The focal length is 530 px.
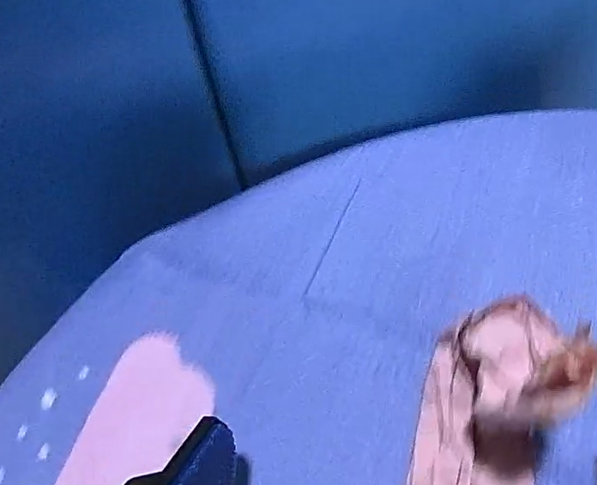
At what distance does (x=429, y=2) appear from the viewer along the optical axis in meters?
0.224

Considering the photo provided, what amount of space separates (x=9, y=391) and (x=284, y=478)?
0.105 meters

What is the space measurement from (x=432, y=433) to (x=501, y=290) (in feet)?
0.179

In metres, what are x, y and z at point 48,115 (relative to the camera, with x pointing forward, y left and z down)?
(0.200, 0.107, -0.053)

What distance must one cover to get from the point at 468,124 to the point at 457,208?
0.166 ft

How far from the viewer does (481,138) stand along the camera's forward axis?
200 millimetres

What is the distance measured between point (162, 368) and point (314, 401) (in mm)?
49

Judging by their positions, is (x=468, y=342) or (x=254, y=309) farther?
(x=254, y=309)

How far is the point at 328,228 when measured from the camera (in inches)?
7.10

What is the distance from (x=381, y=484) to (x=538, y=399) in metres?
0.052

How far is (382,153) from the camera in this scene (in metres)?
0.202

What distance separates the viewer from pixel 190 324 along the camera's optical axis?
6.51 inches

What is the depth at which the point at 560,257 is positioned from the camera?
0.510 ft

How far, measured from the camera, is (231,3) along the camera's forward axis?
0.201m

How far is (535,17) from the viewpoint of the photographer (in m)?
0.244

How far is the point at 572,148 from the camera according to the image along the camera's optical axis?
0.189 meters

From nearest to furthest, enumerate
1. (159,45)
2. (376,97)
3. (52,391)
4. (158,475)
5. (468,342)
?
1. (158,475)
2. (468,342)
3. (52,391)
4. (159,45)
5. (376,97)

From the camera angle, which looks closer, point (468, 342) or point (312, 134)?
point (468, 342)

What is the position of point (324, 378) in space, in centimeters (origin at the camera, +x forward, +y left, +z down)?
(14.4, -0.7, 3.7)

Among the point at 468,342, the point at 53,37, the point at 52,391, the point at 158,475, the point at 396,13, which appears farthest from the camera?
the point at 396,13

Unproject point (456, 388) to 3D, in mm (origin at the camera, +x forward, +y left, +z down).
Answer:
(121, -38, 35)

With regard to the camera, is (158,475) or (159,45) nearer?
(158,475)

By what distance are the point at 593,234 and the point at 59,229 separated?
0.228m
